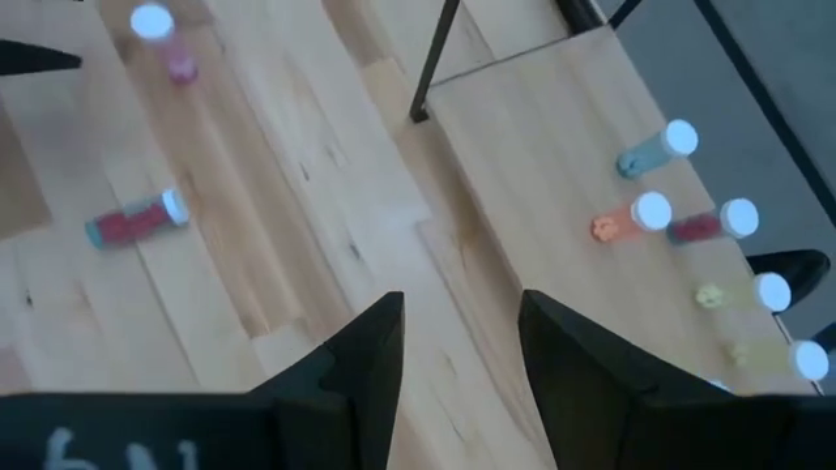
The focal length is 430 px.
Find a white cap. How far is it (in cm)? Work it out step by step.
Location: (738, 213)
Opposite edges: (739, 199), (739, 238)
Size in the image = 238 - 199 = 39 px
Physical size ≈ 2.8 cm
Distance = focal length * physical size / size in the image = 430 * 2.8 / 39 = 30.9 cm
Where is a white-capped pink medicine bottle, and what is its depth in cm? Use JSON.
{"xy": [152, 20], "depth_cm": 29.2}
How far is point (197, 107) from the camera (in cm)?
34.8
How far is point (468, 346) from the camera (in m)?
0.352
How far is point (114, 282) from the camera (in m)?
0.312
